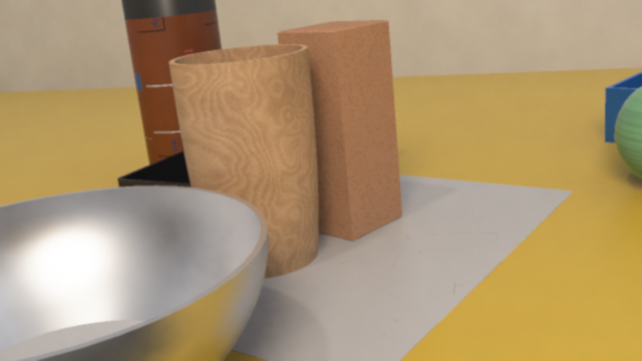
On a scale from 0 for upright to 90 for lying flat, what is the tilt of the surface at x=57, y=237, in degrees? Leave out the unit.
22
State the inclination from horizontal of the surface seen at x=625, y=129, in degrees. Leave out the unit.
79
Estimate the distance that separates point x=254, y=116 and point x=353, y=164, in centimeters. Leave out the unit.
8
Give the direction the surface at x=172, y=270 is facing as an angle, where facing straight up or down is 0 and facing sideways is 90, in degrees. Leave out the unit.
54
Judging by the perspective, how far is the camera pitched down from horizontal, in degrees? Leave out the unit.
16
